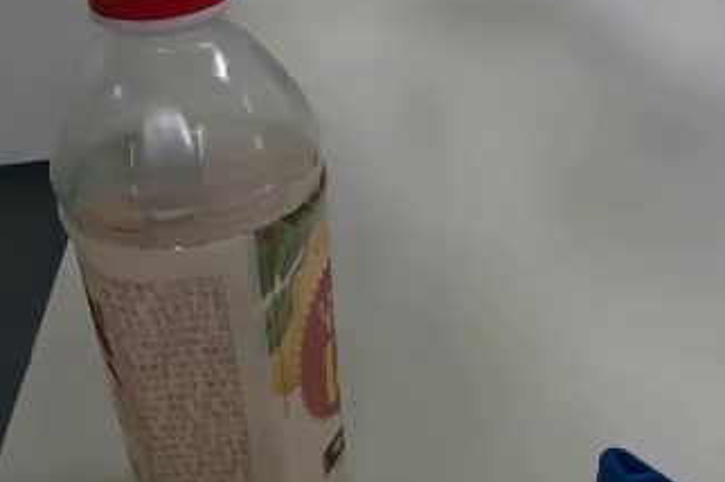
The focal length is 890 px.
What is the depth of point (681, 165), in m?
0.48
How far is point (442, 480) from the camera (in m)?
0.31
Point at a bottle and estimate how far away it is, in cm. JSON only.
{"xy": [206, 266], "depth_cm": 20.1}
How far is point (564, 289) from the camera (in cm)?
39.7
